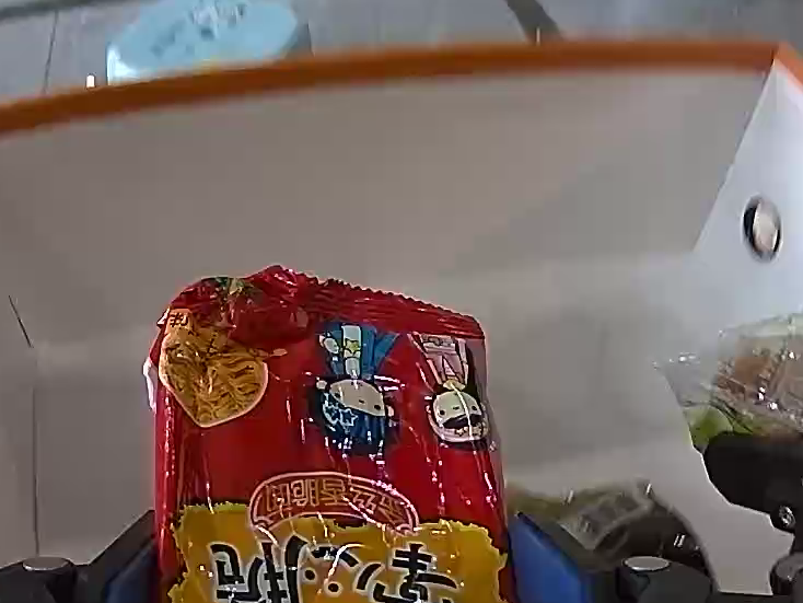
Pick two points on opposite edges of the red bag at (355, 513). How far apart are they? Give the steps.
Actual size ≈ 6.1 cm
Edges: (156, 509), (502, 517)
Apparent size = √((502 - 156)² + (517 - 509)²) = 346 px
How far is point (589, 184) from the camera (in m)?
0.301
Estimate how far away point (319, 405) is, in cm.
15.1
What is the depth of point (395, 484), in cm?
14.4
